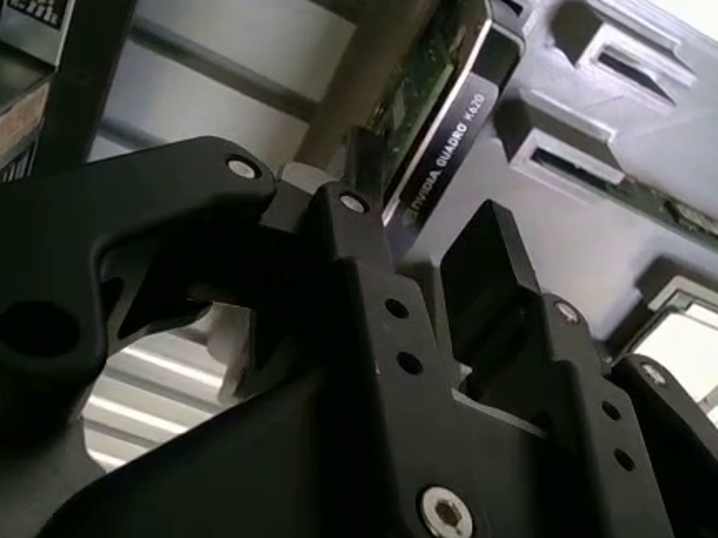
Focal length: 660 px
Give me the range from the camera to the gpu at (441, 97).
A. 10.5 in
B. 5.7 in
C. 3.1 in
B.
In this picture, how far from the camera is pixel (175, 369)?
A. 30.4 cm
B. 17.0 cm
A.
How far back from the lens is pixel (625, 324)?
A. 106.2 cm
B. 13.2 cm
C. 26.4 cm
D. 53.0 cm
C.
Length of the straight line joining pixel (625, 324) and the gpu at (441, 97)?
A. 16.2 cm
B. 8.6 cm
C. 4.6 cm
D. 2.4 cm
A.
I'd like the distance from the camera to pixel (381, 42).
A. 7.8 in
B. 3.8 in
A.
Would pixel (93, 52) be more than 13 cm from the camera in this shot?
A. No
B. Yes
B.
